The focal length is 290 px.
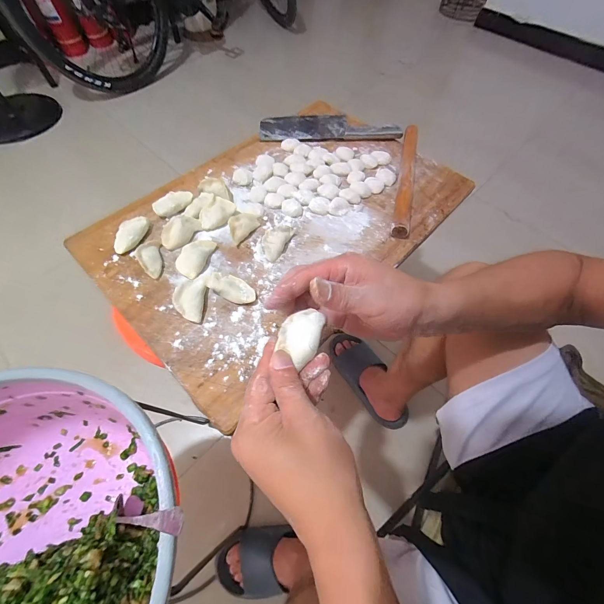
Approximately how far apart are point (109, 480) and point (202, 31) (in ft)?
8.335

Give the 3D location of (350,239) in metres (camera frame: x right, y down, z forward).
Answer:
(0.076, -0.100, 0.462)

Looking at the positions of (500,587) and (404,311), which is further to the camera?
(500,587)

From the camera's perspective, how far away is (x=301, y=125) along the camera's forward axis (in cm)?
60.4

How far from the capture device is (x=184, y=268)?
40.6 centimetres

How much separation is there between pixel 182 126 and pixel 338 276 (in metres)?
1.857

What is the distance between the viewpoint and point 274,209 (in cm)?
48.6

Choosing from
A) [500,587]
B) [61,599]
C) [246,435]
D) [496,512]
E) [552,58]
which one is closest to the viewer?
[246,435]

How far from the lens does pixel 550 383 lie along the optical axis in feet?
1.276

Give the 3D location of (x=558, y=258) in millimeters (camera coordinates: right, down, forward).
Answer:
(281, -48, 318)

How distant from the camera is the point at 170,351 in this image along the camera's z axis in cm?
36.1

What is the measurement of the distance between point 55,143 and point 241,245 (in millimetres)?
1702

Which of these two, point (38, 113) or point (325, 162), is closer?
point (325, 162)

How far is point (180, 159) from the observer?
1.756m

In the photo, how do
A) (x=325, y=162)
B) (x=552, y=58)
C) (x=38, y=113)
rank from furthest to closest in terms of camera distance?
(x=552, y=58), (x=38, y=113), (x=325, y=162)

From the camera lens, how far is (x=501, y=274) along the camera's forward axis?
0.300 meters

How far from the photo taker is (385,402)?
697 millimetres

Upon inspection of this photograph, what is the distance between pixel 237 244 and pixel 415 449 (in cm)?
65.1

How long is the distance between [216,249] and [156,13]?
2248 millimetres

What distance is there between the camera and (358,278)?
25.2 centimetres

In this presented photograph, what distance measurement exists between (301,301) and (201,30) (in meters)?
2.477

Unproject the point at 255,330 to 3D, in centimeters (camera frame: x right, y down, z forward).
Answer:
(-6.0, 3.8, 38.0)
